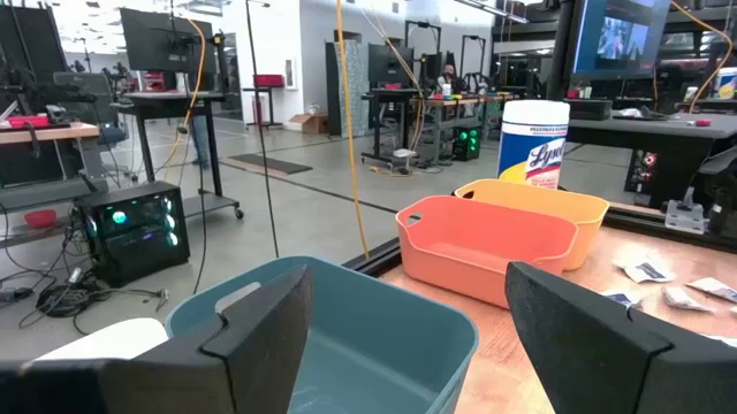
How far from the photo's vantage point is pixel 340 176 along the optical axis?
3505 mm

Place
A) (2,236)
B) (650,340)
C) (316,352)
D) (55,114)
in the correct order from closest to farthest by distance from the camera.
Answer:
(650,340) → (316,352) → (55,114) → (2,236)

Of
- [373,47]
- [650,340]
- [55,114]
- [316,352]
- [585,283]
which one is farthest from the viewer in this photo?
[373,47]

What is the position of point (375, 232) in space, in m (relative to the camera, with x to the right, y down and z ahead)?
(0.027, 0.141, 2.398)

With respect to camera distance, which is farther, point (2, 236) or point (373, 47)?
point (373, 47)

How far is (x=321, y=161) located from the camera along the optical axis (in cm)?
401.6

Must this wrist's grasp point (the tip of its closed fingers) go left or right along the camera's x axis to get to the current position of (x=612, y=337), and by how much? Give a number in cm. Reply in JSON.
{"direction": "right", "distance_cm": 3.2}

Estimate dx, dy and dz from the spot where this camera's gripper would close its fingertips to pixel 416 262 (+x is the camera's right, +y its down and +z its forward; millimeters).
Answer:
(45, 45, 353)

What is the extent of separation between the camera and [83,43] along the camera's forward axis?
3.508 meters

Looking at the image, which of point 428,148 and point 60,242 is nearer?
point 60,242

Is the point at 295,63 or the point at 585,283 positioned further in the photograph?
the point at 295,63

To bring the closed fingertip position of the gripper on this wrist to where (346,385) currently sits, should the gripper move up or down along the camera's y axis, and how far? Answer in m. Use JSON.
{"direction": "down", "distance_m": 0.128}

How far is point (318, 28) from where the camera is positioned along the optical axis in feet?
16.181

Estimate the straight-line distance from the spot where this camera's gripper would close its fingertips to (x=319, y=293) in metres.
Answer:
0.261

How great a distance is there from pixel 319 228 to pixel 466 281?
206.6 cm

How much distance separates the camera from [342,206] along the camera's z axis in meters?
2.822

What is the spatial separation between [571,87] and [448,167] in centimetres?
305.0

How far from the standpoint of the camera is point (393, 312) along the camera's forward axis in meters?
0.312

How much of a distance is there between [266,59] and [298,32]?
25.23 inches

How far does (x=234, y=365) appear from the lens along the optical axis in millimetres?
61

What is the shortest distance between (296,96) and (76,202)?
368.8 cm

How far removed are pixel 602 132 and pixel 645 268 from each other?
0.556m

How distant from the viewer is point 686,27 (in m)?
3.289

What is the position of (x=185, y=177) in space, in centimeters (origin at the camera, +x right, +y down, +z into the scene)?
(-162.9, -29.2, 325.5)

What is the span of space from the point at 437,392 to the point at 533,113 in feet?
1.569

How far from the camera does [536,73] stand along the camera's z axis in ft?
15.173

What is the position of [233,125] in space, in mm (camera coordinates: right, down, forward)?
(-1974, -1213, 5298)
